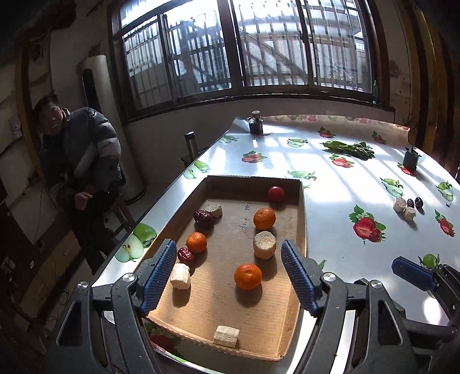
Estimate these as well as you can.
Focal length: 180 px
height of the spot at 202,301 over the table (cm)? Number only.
0.0
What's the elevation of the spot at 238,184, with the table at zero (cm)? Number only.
2.1
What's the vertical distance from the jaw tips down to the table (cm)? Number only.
11.4
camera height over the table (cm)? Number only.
21.7
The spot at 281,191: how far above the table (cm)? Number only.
2.5
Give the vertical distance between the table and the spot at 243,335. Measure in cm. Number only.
0.0
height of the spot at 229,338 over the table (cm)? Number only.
2.5
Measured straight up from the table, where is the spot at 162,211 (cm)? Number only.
1.5
